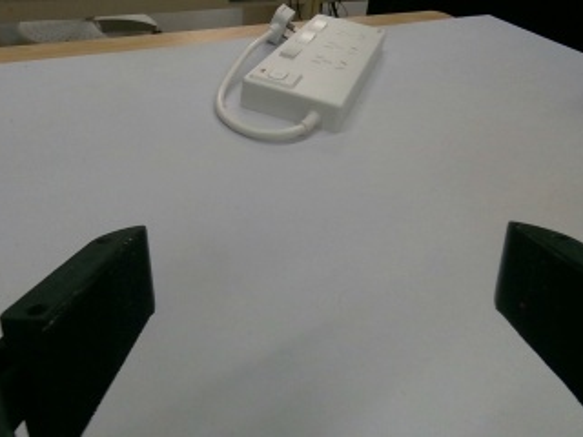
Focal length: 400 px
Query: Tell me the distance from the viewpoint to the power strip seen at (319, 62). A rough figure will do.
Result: 362 mm.
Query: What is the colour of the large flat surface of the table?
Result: White
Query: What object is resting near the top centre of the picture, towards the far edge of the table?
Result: A power strip
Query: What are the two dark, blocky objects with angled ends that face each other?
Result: They are the fingers of a gripper.
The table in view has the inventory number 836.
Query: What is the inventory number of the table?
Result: The inventory number of the table is 836.
